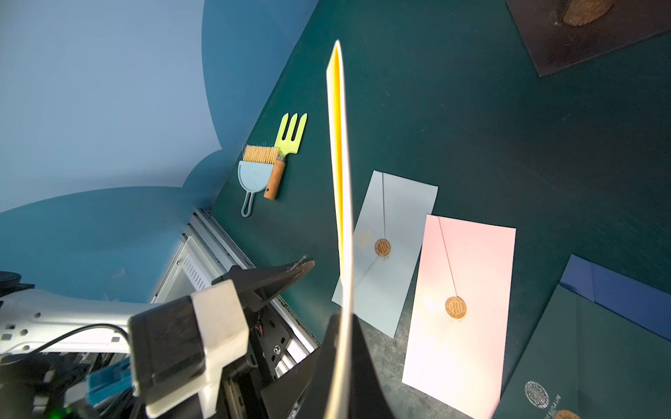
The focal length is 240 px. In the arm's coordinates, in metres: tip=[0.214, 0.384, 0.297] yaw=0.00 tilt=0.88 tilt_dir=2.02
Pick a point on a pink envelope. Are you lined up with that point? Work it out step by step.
Pink envelope: at (453, 368)
Where the gripper would land if lowered straight down: (429, 291)
Error right in the picture ≈ 0.019 m
Error up in the picture ≈ -0.088 m
Picture right, in the arm's axes = (cos(yaw), sin(yaw)) = (cos(0.00), sin(0.00)) = (1.000, 0.000)
Picture up, in the arm's axes = (-sin(yaw), cos(yaw)) = (0.000, 1.000)
Move = error right × picture right + error up × picture up = 0.019 × (1.000, 0.000) + (-0.088) × (0.000, 1.000) = (0.019, -0.088) m
Target = tip + move = (0.214, 0.384) + (0.019, -0.088) = (0.233, 0.296) m
Distance to move = √(0.019² + (-0.088)²) = 0.090 m
Lined up (within 0.02 m)? 0.090 ≥ 0.02, so no
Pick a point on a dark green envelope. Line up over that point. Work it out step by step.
Dark green envelope: at (595, 365)
Where the gripper would land if lowered straight down: (429, 291)
Error right in the picture ≈ 0.157 m
Error up in the picture ≈ -0.064 m
Picture right, in the arm's axes = (cos(yaw), sin(yaw)) = (cos(0.00), sin(0.00)) = (1.000, 0.000)
Picture up, in the arm's axes = (-sin(yaw), cos(yaw)) = (0.000, 1.000)
Move = error right × picture right + error up × picture up = 0.157 × (1.000, 0.000) + (-0.064) × (0.000, 1.000) = (0.157, -0.064) m
Target = tip + move = (0.214, 0.384) + (0.157, -0.064) = (0.371, 0.320) m
Distance to move = √(0.157² + (-0.064)²) = 0.170 m
Already lined up (within 0.02 m)? 0.170 ≥ 0.02, so no
